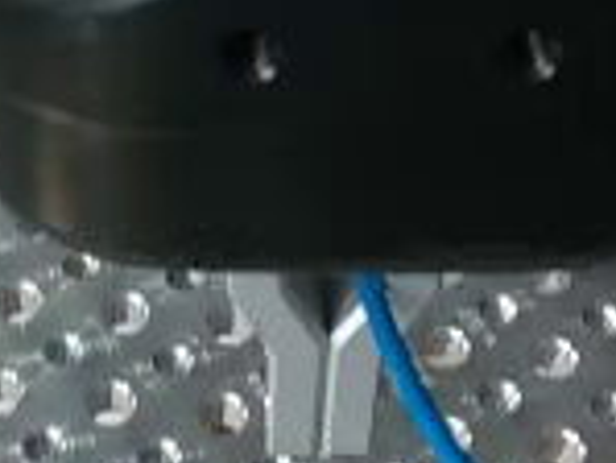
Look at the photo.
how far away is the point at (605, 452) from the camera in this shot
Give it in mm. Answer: around 225 mm
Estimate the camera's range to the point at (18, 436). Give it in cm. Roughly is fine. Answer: around 21 cm
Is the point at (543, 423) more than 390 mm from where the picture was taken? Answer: no
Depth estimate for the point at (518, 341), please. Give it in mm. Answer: around 238 mm
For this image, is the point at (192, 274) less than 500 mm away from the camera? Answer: yes
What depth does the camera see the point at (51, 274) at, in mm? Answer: around 237 mm
